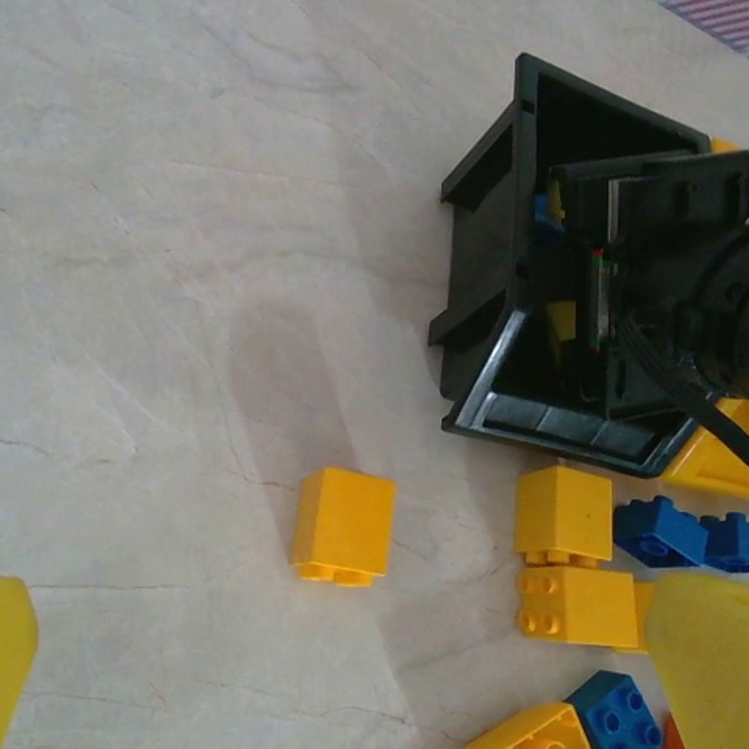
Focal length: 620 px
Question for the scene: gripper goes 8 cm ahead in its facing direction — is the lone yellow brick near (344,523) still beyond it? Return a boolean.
True
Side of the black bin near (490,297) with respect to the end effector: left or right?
right
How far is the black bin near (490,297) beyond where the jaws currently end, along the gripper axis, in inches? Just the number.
7.0
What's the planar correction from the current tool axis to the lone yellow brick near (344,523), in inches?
0.1 right and 3.4 down
